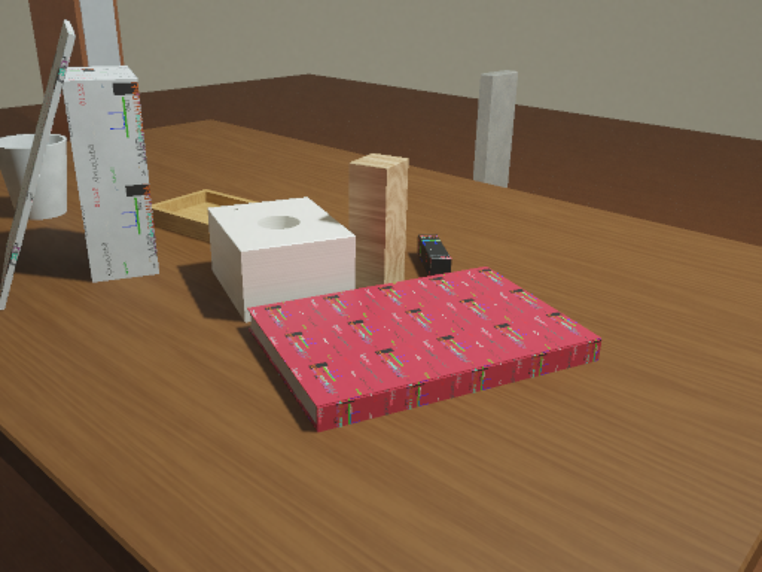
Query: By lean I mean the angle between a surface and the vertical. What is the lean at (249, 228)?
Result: 89°
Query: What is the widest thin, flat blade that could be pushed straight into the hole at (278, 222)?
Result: 3.9 centimetres
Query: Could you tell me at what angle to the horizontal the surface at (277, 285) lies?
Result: 90°
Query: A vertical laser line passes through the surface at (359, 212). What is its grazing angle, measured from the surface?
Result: 0°
